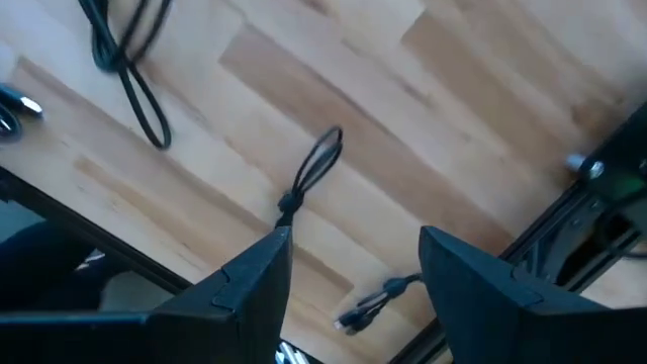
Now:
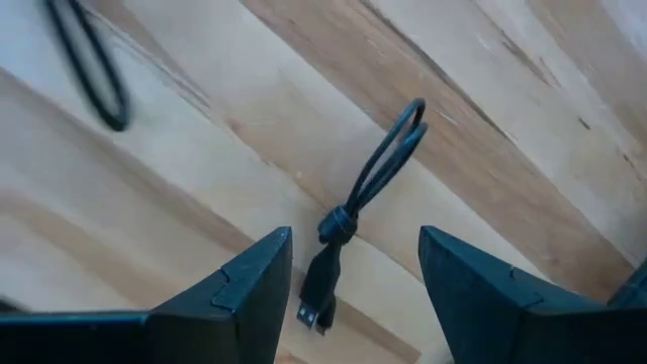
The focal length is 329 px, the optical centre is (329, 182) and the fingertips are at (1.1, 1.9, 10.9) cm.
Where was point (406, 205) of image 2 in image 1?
[338, 190]
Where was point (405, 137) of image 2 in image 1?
[330, 146]
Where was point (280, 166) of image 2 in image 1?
[256, 164]
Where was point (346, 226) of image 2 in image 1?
[292, 201]
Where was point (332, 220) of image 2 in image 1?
[284, 197]
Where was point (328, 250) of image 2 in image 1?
[284, 215]
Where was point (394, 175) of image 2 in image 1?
[328, 171]
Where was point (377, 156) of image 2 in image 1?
[309, 158]
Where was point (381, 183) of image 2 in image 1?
[317, 176]
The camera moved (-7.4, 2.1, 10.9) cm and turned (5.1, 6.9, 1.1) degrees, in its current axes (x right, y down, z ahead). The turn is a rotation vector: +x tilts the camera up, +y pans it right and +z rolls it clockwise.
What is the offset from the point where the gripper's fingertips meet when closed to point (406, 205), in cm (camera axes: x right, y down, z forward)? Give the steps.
Match in image 1: (338, 190)
Lens distortion: small
Without the rotation = (338, 190) rotated by (-5.1, -6.9, -1.1) degrees = (299, 220)
Parallax in x = 299 − 406 = -107 px
Pixels from centre = 299 − 329 = -30 px
Depth = (focal length × move right − pixels from centre × move ahead) / parallax = (329 × (-7.4) − (-30) × 10.9) / (-107) = (-2434.6 − (-327)) / (-107) = -2107.6 / (-107) = 19.7 cm
Right of the camera = (x − centre x) × depth / focal length = (406 − 329) × 19.7 / 329 = 4.6 cm
Down from the camera = (y − centre y) × depth / focal length = (205 − 182) × 19.7 / 329 = 1.4 cm
From the fingertips = (right, down, depth) − fingertips = (4.6, 1.4, 19.7) − (1.1, 1.9, 10.9) = (3.5, -0.5, 8.8) cm
If I closed now, would that point be between the fingertips? no
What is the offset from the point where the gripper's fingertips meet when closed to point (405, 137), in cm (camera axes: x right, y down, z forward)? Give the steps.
Match in image 1: (330, 146)
Lens distortion: small
Without the rotation = (330, 146) rotated by (-5.1, -6.9, -1.1) degrees = (290, 176)
Parallax in x = 290 − 405 = -115 px
Pixels from centre = 290 − 329 = -39 px
Depth = (focal length × move right − pixels from centre × move ahead) / parallax = (329 × (-7.4) − (-39) × 10.9) / (-115) = (-2434.6 − (-425.1)) / (-115) = -2009.5 / (-115) = 17.5 cm
Right of the camera = (x − centre x) × depth / focal length = (405 − 329) × 17.5 / 329 = 4.0 cm
Down from the camera = (y − centre y) × depth / focal length = (137 − 182) × 17.5 / 329 = -2.4 cm
From the fingertips = (right, down, depth) − fingertips = (4.0, -2.4, 17.5) − (1.1, 1.9, 10.9) = (2.9, -4.3, 6.6) cm
If I closed now, would that point be between the fingertips? no
